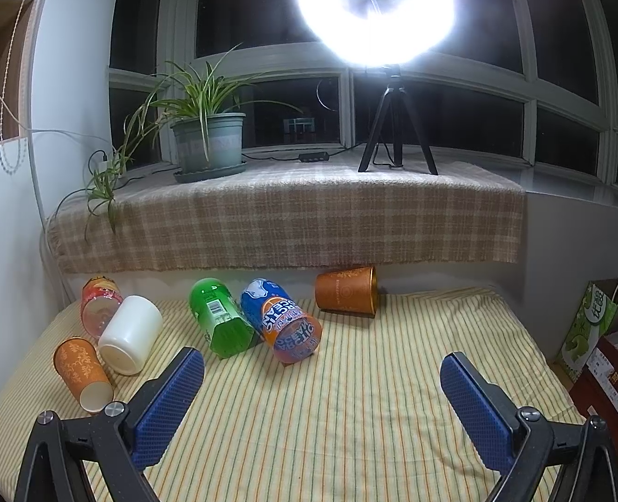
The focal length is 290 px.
- What's the distance to the spot at (334,89) from the camera position?
a. 40.4 inches
b. 79.0 inches
- a. 40.4 inches
- The spot at (256,407) or the spot at (391,271), farther from camera?
a. the spot at (256,407)
b. the spot at (391,271)
- b. the spot at (391,271)
- what is distance of the spot at (451,454) to the camera
a. 7.5 inches
b. 1.6 inches
c. 3.5 inches
d. 16.4 inches
- a. 7.5 inches
- I want to know how far the spot at (191,249) is from the camera.
a. 32.5 inches
b. 5.0 inches
c. 9.3 inches
d. 17.4 inches
- d. 17.4 inches
- Give an estimate of the distance between the spot at (451,454) and the spot at (413,197).
a. 13.2 inches
b. 3.5 inches
c. 5.5 inches
d. 8.5 inches
- a. 13.2 inches
- Under 20 inches from the camera, the spot at (413,197)?
a. Yes
b. No
- a. Yes
